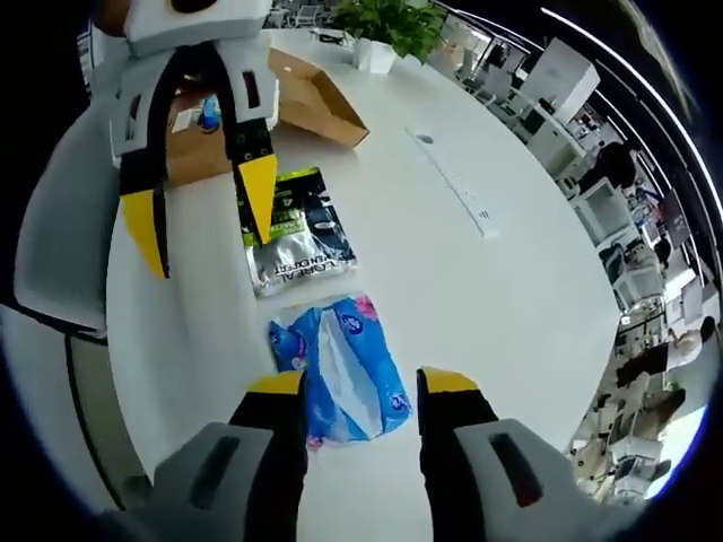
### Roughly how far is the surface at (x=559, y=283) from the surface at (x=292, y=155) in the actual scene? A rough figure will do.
22 inches

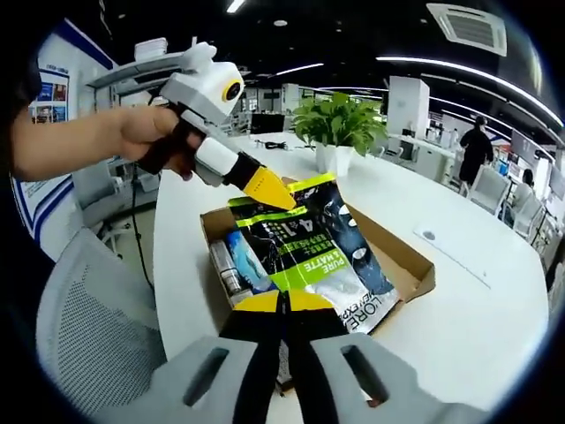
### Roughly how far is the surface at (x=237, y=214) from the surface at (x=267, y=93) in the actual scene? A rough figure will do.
295 inches

